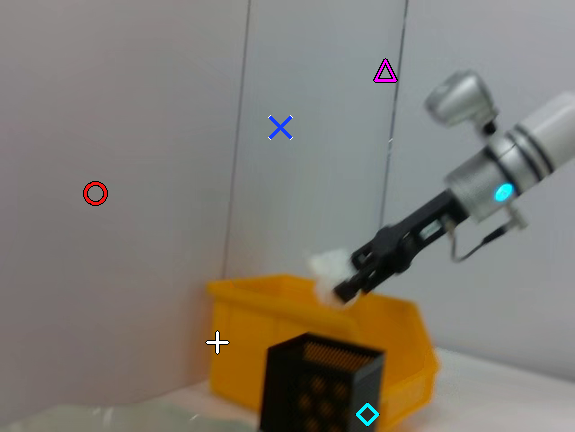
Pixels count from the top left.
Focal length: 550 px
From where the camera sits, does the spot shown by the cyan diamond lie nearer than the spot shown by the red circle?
yes

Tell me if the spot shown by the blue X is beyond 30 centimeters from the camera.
yes

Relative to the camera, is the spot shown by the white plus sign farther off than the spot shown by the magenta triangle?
no

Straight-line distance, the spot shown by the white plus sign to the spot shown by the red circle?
21.1 centimeters

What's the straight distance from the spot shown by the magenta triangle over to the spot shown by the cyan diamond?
65.2 centimeters

